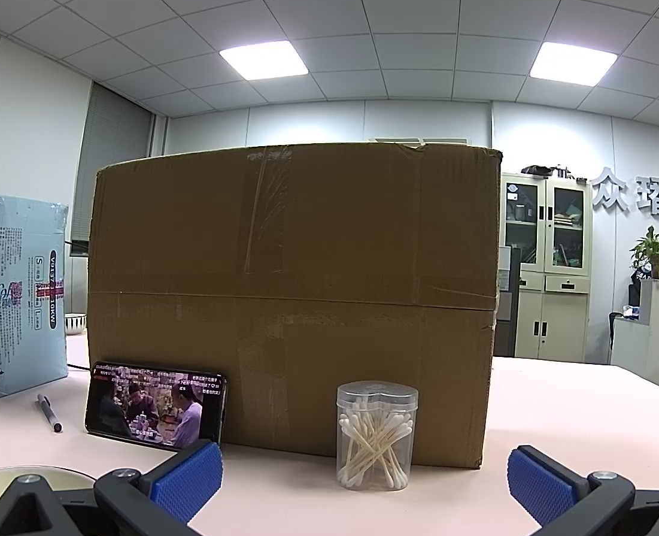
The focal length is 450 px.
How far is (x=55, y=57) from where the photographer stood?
113.97 inches

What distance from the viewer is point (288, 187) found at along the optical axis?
0.397 meters

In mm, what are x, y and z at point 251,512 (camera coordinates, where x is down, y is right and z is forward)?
(167, -58, 275)

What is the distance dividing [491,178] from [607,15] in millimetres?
2826

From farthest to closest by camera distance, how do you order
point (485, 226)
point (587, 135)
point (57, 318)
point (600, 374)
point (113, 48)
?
point (587, 135), point (113, 48), point (600, 374), point (57, 318), point (485, 226)

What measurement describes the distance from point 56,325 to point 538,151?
412.9cm

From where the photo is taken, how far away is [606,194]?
3572 millimetres

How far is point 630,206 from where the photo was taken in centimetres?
350.1

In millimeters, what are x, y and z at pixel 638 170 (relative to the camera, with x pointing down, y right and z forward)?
(-1069, 2904, 3499)

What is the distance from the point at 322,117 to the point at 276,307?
4.257 meters

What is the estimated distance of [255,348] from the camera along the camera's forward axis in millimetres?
396

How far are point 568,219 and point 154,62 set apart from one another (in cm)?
377.6

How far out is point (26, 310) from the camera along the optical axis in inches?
21.30

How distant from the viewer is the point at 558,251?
137.95 inches

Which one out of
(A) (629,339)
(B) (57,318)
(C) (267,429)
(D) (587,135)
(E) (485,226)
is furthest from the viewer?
(D) (587,135)

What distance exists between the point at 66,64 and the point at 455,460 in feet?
13.453

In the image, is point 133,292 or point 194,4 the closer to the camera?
point 133,292

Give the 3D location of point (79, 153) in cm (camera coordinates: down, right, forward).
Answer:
(-108.8, -220.0, 343.4)

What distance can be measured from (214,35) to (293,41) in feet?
1.953

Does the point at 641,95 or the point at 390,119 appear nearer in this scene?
the point at 641,95

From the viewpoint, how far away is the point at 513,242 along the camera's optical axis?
364.1 centimetres

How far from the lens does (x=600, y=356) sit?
3.425m

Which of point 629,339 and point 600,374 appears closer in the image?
point 600,374
